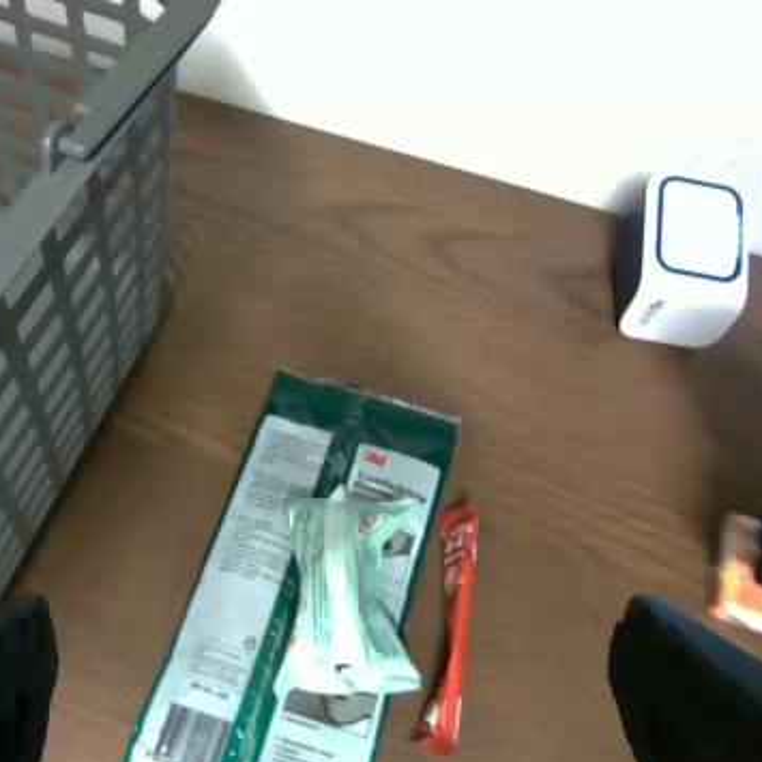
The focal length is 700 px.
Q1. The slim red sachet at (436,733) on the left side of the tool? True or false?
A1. false

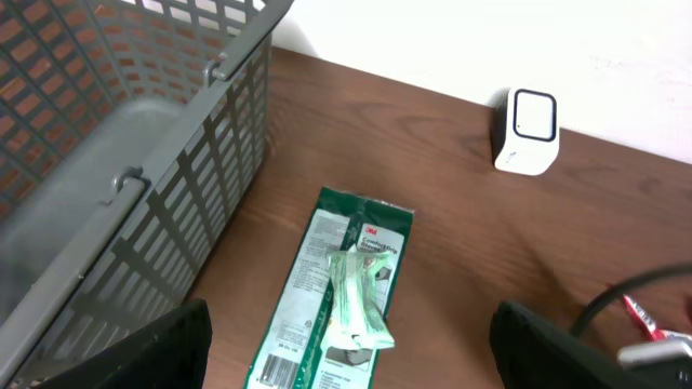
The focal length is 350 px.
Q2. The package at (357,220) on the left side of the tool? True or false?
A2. false

